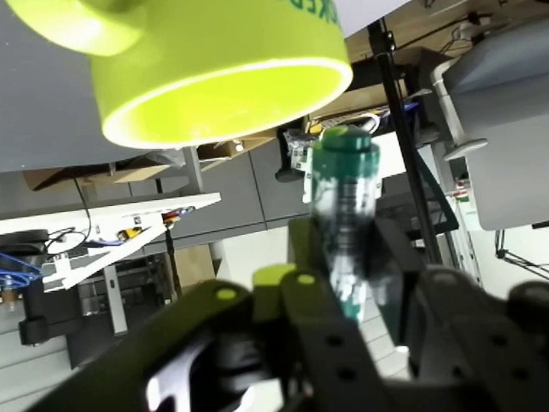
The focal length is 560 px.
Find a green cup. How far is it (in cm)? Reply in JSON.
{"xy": [195, 7], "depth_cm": 14.9}
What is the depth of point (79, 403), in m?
0.089
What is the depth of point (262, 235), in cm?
339.0
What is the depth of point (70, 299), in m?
2.633
